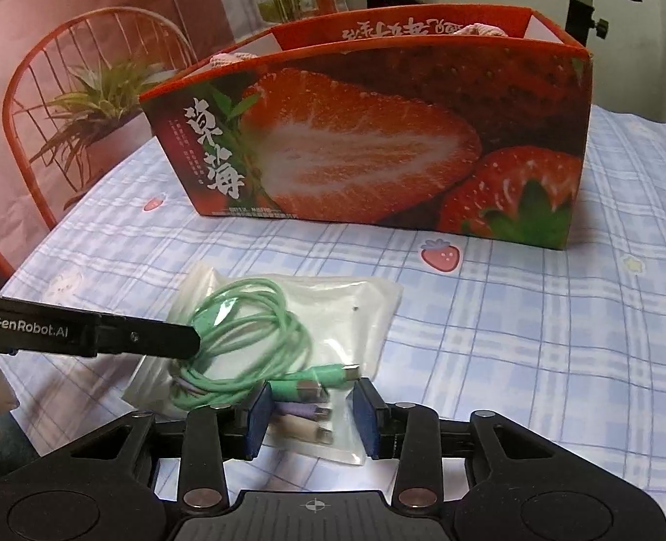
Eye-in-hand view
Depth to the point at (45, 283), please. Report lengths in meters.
0.335 meters
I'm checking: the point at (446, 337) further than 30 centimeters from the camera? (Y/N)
N
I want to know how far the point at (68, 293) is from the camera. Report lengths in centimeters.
30.3 centimeters
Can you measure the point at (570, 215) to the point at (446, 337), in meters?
0.110 meters
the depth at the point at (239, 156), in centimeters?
25.6 centimeters
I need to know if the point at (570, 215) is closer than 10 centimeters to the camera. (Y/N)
N
